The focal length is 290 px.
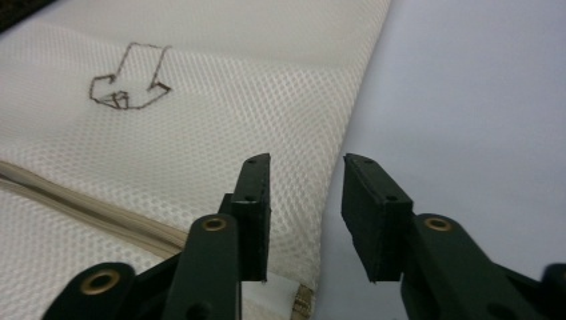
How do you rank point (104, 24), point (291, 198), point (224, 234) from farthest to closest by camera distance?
1. point (104, 24)
2. point (291, 198)
3. point (224, 234)

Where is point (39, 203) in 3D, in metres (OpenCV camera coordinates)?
(-0.118, 0.021, 0.139)

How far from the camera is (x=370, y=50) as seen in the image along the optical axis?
193mm

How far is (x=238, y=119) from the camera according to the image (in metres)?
0.170

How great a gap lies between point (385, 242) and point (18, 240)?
0.147 metres

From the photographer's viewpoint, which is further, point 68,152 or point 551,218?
point 68,152

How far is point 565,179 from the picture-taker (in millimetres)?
131

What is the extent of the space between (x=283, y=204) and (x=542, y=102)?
15.7 cm

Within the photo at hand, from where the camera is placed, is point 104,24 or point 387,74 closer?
point 387,74

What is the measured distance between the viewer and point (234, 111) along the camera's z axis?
0.571 feet

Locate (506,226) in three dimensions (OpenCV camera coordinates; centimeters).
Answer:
(9.4, 2.8, 12.1)

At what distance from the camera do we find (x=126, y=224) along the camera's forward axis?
121 mm

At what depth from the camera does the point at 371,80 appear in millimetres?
178

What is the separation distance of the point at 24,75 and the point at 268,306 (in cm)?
24.9

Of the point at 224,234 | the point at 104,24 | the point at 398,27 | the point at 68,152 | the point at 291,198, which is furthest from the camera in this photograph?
the point at 104,24

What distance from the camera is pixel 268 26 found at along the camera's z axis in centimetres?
22.6

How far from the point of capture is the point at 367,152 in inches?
5.83

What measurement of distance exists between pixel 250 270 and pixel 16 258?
0.106 metres

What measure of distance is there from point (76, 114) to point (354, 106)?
17.5cm

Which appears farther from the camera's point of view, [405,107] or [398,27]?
[398,27]

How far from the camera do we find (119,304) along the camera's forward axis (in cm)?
4.9

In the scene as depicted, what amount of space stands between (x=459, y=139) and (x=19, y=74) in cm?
30.1

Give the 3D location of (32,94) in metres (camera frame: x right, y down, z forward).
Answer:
(-0.174, -0.046, 0.201)
